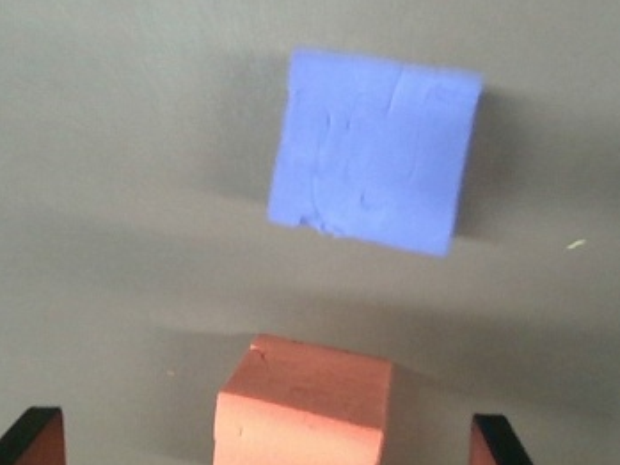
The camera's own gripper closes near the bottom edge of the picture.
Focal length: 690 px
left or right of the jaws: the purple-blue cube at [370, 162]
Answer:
right
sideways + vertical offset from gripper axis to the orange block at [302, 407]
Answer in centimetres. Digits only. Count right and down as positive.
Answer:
(0.7, 2.1)
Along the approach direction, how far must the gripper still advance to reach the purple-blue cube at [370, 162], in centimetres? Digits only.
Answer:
6.8
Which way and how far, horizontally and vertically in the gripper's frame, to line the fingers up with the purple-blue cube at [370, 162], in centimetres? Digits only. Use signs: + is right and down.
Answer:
(3.0, -6.6)
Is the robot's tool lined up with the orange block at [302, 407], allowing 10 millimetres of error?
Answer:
no
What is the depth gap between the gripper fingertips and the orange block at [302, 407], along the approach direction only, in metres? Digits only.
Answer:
0.078
